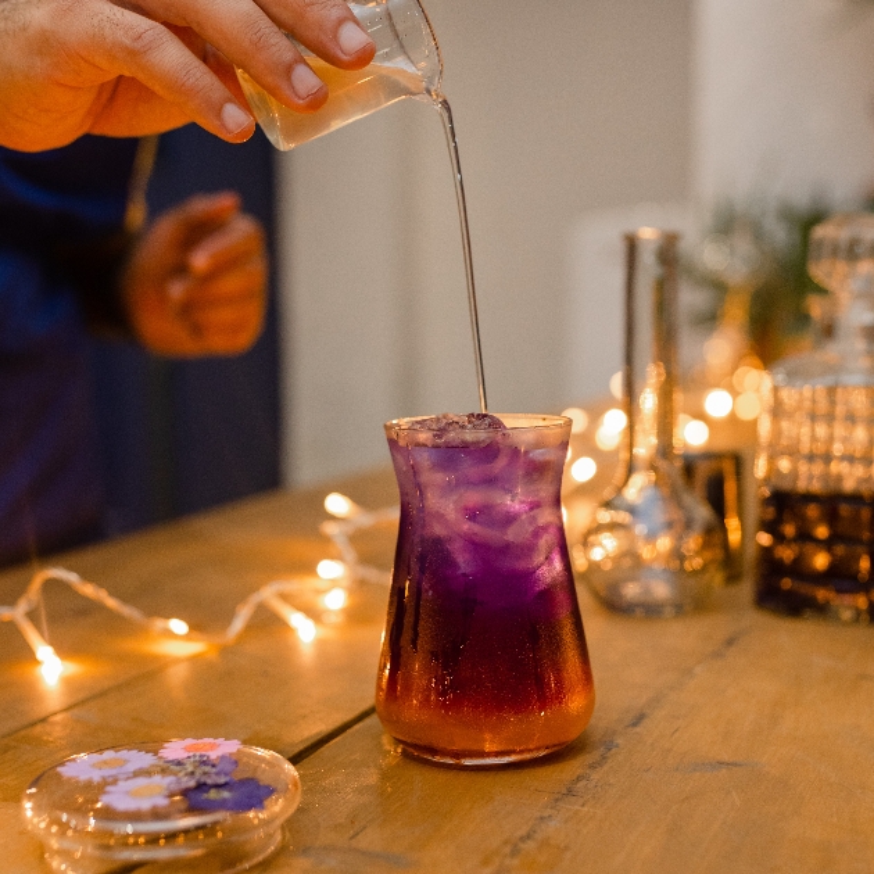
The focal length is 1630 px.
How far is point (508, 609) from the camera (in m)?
0.63
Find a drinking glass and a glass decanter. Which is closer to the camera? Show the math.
Drinking glass: at (482, 595), depth ≈ 63.0 cm
Glass decanter: at (651, 489), depth ≈ 86.1 cm
Compare the depths: 63.0 < 86.1
Closer to the camera: drinking glass
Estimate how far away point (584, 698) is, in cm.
64.5
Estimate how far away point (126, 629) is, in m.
0.83
